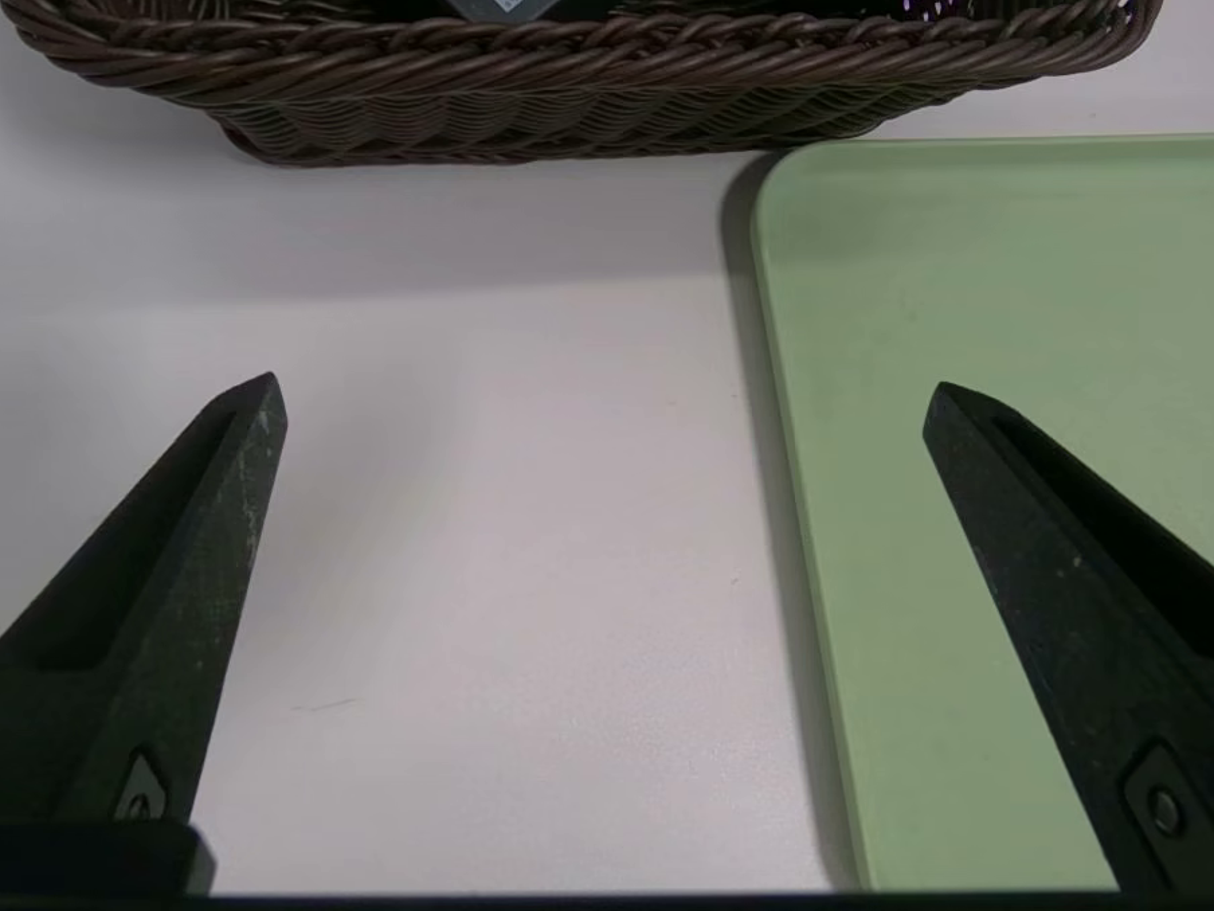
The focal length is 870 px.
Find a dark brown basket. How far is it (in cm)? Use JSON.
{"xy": [566, 73], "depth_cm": 20.4}
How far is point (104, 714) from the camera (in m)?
0.068
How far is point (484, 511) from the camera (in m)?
0.273
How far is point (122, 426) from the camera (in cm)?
26.7
